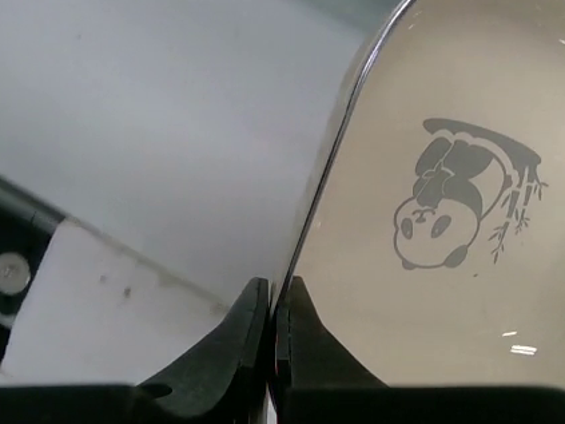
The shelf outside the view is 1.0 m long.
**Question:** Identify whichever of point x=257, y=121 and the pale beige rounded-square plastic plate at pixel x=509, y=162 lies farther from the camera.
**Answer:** That would be point x=257, y=121.

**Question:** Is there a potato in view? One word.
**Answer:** No

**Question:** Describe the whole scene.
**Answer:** A dark two-fingered gripper at the bottom meets the edge of a glossy beige item, likely a plate, printed with an upside-down grey panda and bamboo. To the left are pale, slightly blurry surfaces with a few marks. A dark area with a round metallic-looking part is at the far left.

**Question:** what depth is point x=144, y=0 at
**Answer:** I'd estimate 0.364 m.

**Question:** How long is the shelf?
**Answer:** The shelf is 1.0 m long.

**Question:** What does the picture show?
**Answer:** A dark gripper is closed at the edge of a shiny beige surface, which looks like a plate with a grey panda design.

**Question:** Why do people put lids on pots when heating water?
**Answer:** A lid keeps heat in, so the water boils faster.

